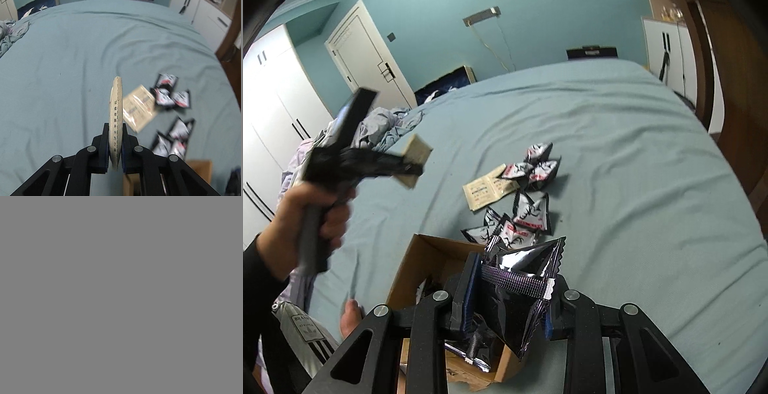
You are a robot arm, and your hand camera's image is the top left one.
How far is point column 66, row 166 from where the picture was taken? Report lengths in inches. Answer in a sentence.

Measured from the camera, point column 66, row 166 is 2.4 in away.

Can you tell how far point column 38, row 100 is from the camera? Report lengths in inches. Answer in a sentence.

As far as I can tell, point column 38, row 100 is 9.8 in from the camera.

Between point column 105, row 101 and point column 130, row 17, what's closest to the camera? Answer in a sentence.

Comparing how far point column 105, row 101 and point column 130, row 17 are from the camera, the nearer is point column 105, row 101.

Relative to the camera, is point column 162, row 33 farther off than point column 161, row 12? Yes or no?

No.

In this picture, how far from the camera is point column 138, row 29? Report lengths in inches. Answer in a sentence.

The distance from the camera to point column 138, row 29 is 16.7 in.

